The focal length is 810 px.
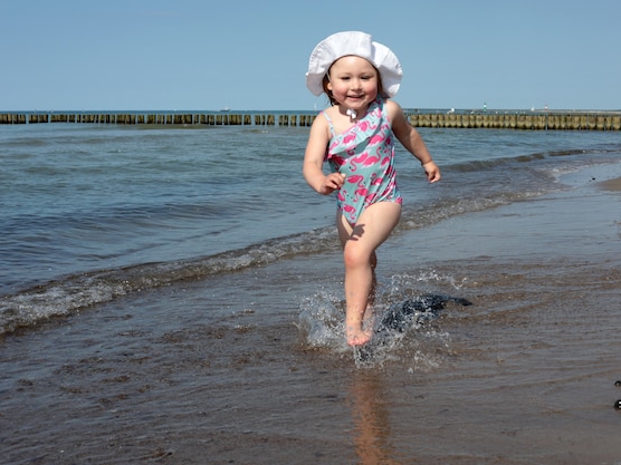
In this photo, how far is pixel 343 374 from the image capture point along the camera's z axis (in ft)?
12.3

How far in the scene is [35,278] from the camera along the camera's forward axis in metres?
6.62

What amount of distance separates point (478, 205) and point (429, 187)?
11.2ft

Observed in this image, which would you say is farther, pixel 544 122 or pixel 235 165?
pixel 544 122

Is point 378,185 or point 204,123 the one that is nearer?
point 378,185

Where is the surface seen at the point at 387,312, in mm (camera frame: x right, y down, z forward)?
(472, 496, 5032)

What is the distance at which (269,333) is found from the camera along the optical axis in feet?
15.1

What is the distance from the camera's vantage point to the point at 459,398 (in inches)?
129

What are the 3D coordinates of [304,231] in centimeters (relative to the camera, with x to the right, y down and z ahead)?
(-7, -1, 925)

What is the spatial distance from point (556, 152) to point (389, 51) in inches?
1025

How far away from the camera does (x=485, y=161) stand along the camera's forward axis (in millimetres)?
23006

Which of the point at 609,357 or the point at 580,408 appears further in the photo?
the point at 609,357

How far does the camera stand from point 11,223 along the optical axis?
9902 millimetres

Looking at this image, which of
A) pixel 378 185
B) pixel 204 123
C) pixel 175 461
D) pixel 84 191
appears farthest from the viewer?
pixel 204 123

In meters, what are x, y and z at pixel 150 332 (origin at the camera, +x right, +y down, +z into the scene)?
(-0.94, 0.59, 4.75)

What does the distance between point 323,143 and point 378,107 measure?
0.37m

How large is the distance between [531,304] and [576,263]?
4.86 ft

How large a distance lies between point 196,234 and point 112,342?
15.4ft

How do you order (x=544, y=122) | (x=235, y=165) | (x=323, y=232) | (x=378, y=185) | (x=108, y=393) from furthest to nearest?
(x=544, y=122) > (x=235, y=165) > (x=323, y=232) > (x=378, y=185) > (x=108, y=393)

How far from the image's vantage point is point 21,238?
8.75 m

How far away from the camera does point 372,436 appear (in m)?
2.91

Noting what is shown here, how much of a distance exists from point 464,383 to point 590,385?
0.51 metres

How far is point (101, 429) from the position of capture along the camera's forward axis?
3114 millimetres
